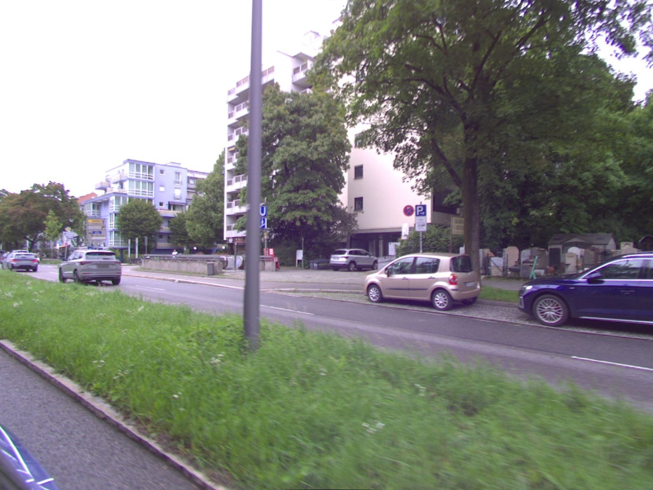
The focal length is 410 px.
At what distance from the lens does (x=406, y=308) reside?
11384mm

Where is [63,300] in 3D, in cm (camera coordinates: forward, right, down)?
(853, -542, 112)

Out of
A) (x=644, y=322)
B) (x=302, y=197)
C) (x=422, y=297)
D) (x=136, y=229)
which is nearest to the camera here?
(x=644, y=322)

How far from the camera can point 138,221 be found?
6409 centimetres

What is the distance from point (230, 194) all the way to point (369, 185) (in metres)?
23.8

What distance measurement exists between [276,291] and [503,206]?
1452 centimetres

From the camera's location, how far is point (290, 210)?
34.4 metres

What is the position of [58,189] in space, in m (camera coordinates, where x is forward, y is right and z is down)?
(68.36, -44.37, -8.91)

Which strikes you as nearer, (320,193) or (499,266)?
(499,266)

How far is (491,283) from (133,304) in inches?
425

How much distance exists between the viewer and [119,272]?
1795 centimetres

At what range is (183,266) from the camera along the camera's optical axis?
27695mm

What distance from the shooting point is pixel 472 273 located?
11.6 metres

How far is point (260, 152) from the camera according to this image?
14.7ft

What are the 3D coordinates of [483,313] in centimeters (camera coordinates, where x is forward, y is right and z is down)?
(1033, 401, 171)

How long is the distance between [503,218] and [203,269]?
59.2ft

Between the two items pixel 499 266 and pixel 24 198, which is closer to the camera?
pixel 499 266

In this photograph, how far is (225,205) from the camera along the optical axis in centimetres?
5230

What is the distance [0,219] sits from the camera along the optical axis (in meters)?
70.6

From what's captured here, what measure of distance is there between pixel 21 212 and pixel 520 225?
71625mm

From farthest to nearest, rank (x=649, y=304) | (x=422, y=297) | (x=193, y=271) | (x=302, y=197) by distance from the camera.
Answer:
(x=302, y=197) > (x=193, y=271) > (x=422, y=297) > (x=649, y=304)

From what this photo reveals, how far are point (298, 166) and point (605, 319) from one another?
28795 millimetres

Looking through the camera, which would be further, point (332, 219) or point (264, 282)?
point (332, 219)
